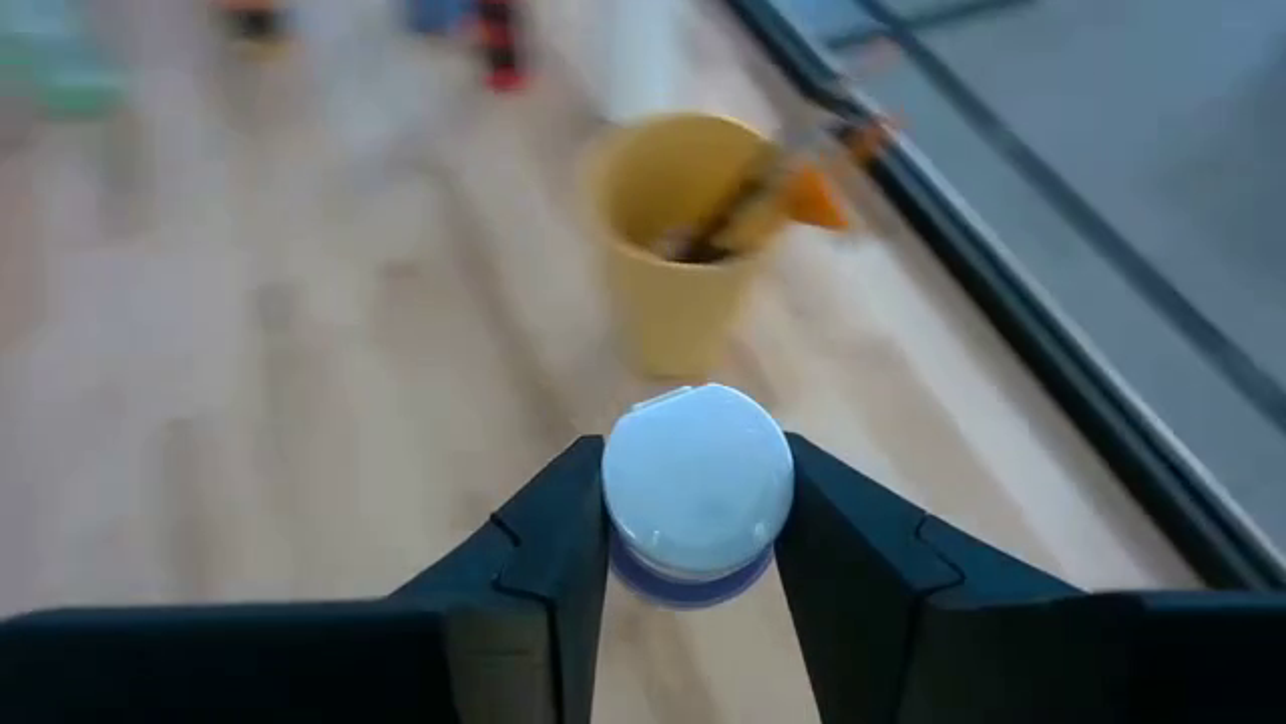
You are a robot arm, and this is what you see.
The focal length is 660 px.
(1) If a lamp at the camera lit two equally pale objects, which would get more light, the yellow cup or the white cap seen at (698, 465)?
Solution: the white cap
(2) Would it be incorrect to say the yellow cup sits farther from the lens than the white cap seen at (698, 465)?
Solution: no
